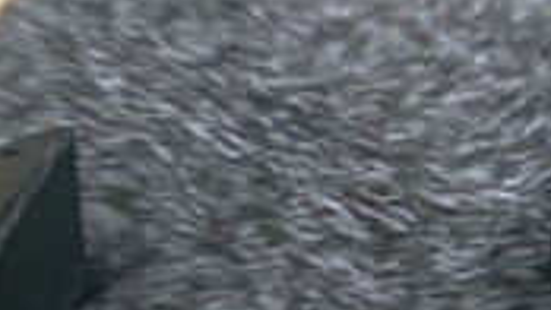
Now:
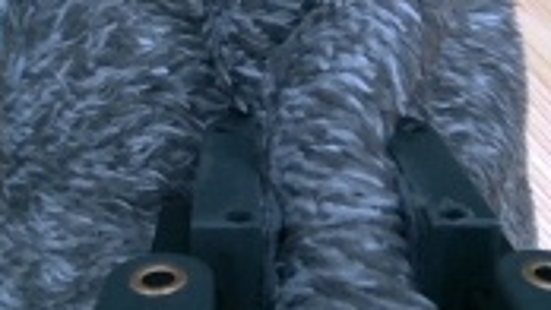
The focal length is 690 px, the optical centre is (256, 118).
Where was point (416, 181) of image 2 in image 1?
on the gripper
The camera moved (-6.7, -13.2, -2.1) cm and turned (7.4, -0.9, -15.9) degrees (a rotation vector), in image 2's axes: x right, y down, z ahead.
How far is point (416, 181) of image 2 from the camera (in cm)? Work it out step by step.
Match in image 1: it moves with the camera, so can't triangulate
Depth ~ 8.3 cm
